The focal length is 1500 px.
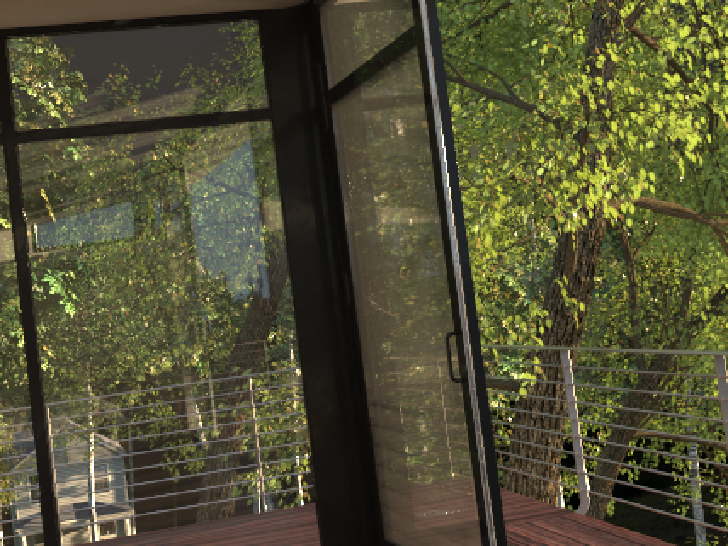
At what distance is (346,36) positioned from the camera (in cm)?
612

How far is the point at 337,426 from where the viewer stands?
6.81 m

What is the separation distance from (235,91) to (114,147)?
59 centimetres

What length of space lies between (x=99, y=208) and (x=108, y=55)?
0.68 meters

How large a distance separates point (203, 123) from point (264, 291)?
80 cm

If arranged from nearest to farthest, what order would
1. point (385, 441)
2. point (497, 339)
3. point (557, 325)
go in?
point (385, 441)
point (557, 325)
point (497, 339)

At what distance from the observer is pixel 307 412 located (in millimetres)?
6796

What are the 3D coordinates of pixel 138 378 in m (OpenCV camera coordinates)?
(-0.97, 0.45, 6.64)

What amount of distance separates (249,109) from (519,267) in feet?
107

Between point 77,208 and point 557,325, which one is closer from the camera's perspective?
point 77,208

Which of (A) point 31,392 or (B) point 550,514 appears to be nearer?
(A) point 31,392

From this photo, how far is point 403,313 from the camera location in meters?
5.75

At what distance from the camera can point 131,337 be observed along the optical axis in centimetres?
664

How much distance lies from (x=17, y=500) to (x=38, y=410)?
378mm

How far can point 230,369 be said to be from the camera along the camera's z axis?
22.1 feet

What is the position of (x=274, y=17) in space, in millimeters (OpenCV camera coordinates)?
(-407, -1163, 6816)

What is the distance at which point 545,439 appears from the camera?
997 cm

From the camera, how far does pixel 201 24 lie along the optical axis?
675cm

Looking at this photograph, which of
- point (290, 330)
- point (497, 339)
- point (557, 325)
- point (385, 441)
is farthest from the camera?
point (497, 339)

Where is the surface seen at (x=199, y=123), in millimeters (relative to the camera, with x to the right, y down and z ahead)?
(-729, -669, 6725)

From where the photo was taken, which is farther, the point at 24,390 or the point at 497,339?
the point at 497,339

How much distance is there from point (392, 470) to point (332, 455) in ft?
2.00

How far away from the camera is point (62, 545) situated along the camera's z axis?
6549mm
